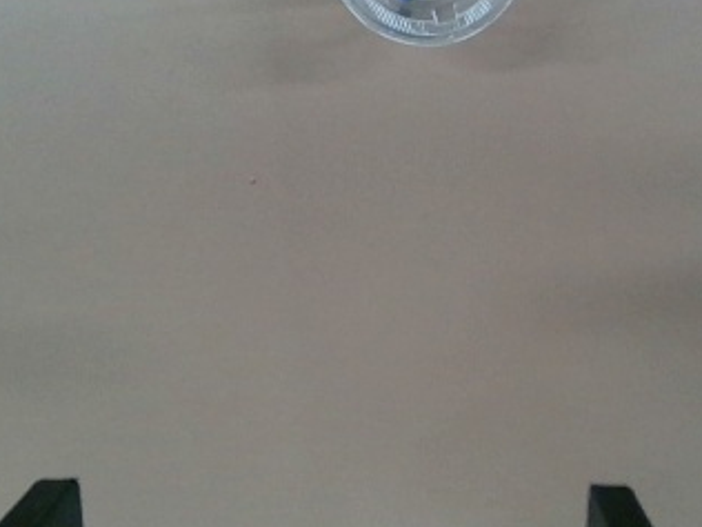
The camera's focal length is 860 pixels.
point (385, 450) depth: 0.636 metres.
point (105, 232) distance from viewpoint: 0.600 metres.
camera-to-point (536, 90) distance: 0.551 metres.
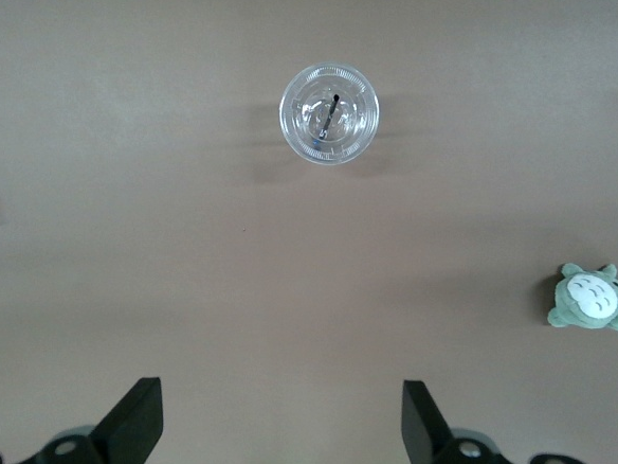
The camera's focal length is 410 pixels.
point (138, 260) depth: 0.590 metres.
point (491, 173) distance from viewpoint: 0.555 metres.
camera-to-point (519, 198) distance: 0.561 metres.
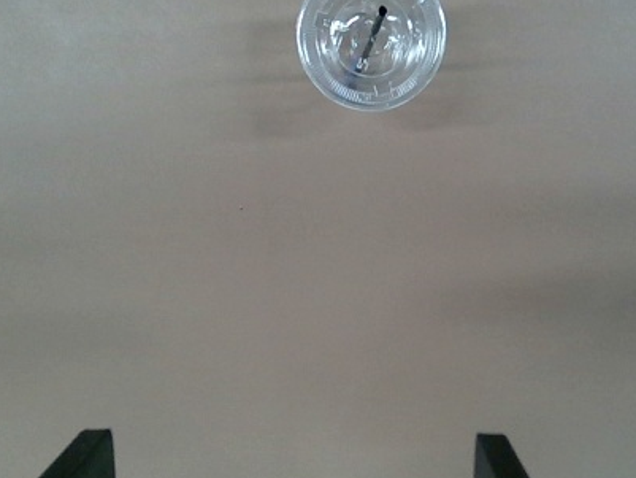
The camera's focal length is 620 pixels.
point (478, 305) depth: 0.594 metres.
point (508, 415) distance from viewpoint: 0.622 metres.
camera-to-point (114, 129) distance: 0.567 metres.
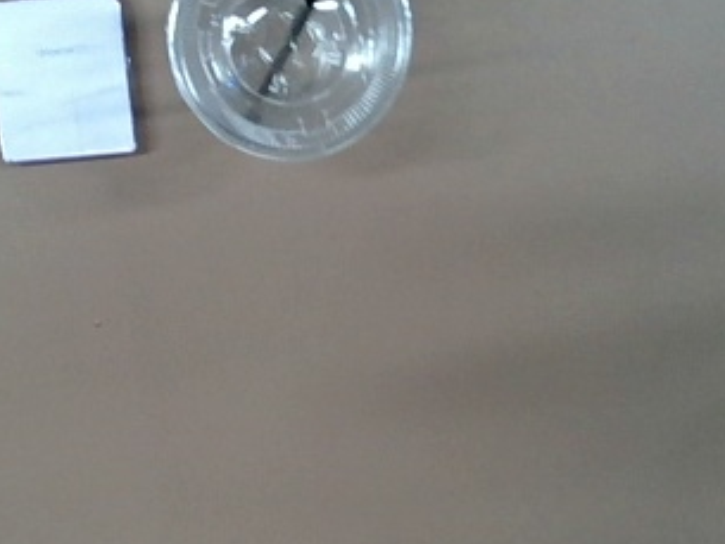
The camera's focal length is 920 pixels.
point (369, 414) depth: 0.563 metres.
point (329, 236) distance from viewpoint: 0.538 metres.
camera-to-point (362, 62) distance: 0.382 metres.
